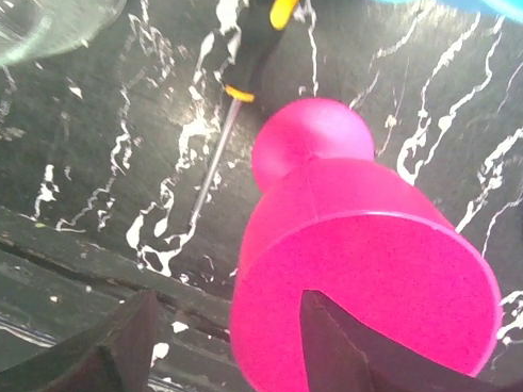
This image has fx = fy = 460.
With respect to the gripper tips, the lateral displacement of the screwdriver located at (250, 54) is 1.9 cm right.
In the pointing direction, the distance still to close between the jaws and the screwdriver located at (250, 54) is 14.8 cm.
